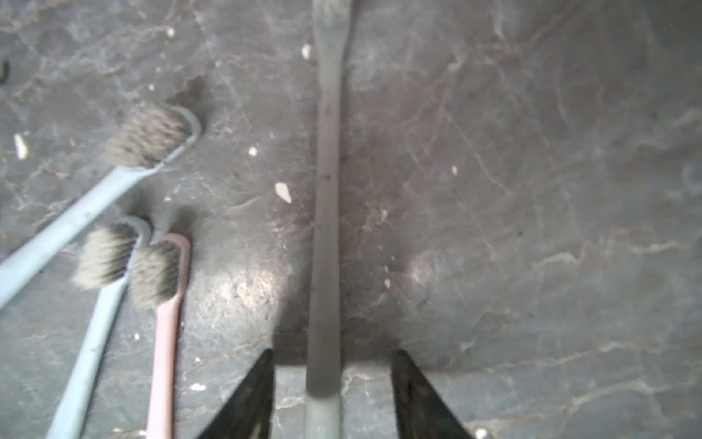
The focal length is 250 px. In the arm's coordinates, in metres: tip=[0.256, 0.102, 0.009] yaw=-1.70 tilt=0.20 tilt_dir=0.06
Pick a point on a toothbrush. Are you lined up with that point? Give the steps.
Toothbrush: at (162, 131)
Spot straight below the gripper: (339, 360)
Gap right in the image ≈ -0.049 m
Gap up in the image ≈ 0.078 m
Image right, in the arm's axes = (cos(yaw), sin(yaw)) = (cos(-1.70), sin(-1.70)) = (-0.129, -0.992)
Image up, in the arm's axes = (-sin(yaw), cos(yaw)) = (0.992, -0.129)
Move = gap right · image right + gap up · image up = -0.049 · (-0.129, -0.992) + 0.078 · (0.992, -0.129) = (0.084, 0.039) m
New position = tip + move = (0.256, 0.102) + (0.084, 0.039) = (0.340, 0.141) m
Length of the move = √(0.084² + 0.039²) = 0.093 m
Lined up (within 0.02 m)? 0.093 ≥ 0.02, so no
